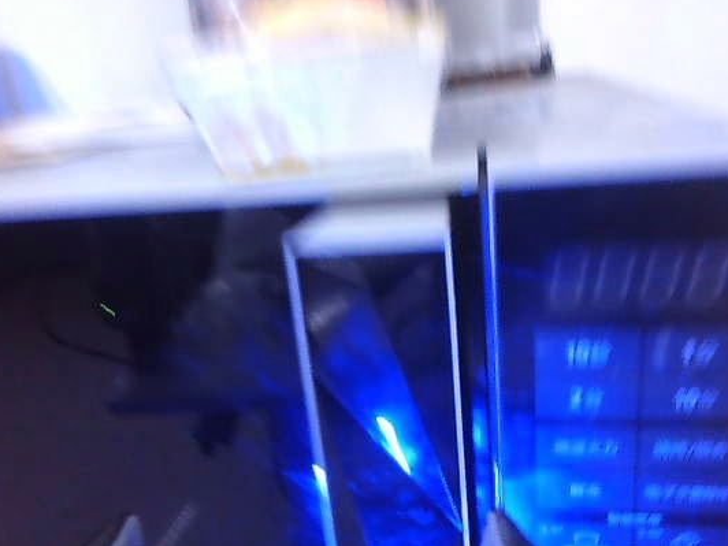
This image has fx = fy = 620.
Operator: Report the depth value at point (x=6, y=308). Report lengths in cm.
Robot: 18.3 cm
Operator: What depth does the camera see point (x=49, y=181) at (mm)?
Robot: 198 mm
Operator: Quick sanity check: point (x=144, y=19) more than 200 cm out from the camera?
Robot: No
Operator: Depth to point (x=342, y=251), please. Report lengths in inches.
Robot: 5.1 in
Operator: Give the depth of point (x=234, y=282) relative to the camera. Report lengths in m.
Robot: 0.163 m
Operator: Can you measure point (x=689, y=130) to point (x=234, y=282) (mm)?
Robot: 127 mm
